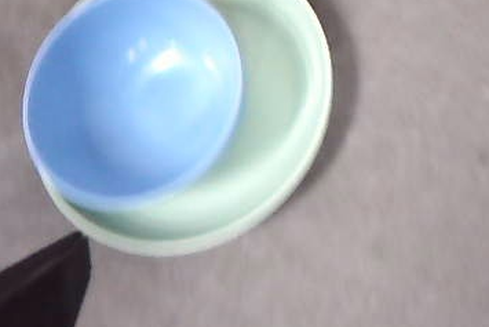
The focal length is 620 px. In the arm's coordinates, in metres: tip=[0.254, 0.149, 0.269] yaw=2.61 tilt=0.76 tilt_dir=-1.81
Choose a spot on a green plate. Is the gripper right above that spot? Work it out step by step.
Green plate: pixel (270, 152)
Where the gripper would land: (433, 303)
Offset right in the image ~ -0.093 m
Offset up in the image ~ 0.088 m
Image right, in the arm's axes = (cos(yaw), sin(yaw)) = (cos(2.61), sin(2.61)) = (-0.862, 0.507)
Image up, in the arm's axes = (-sin(yaw), cos(yaw)) = (-0.507, -0.862)
Move = offset right * image right + offset up * image up = -0.093 * (-0.862, 0.507) + 0.088 * (-0.507, -0.862) = (0.036, -0.123) m
Goal = tip + move = (0.254, 0.149) + (0.036, -0.123) = (0.290, 0.026) m
Length of the move = sqrt(0.036**2 + (-0.123)**2) = 0.128 m
Lined up (within 0.02 m)? 0.128 >= 0.02, so no
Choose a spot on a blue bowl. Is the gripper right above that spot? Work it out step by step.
Blue bowl: pixel (132, 90)
Where the gripper would land: (433, 303)
Offset right in the image ~ -0.185 m
Offset up in the image ~ 0.133 m
Image right, in the arm's axes = (cos(yaw), sin(yaw)) = (cos(2.61), sin(2.61)) = (-0.862, 0.507)
Image up, in the arm's axes = (-sin(yaw), cos(yaw)) = (-0.507, -0.862)
Move = offset right * image right + offset up * image up = -0.185 * (-0.862, 0.507) + 0.133 * (-0.507, -0.862) = (0.092, -0.208) m
Goal = tip + move = (0.254, 0.149) + (0.092, -0.208) = (0.346, -0.059) m
Length of the move = sqrt(0.092**2 + (-0.208)**2) = 0.227 m
Lined up (within 0.02 m)? 0.227 >= 0.02, so no
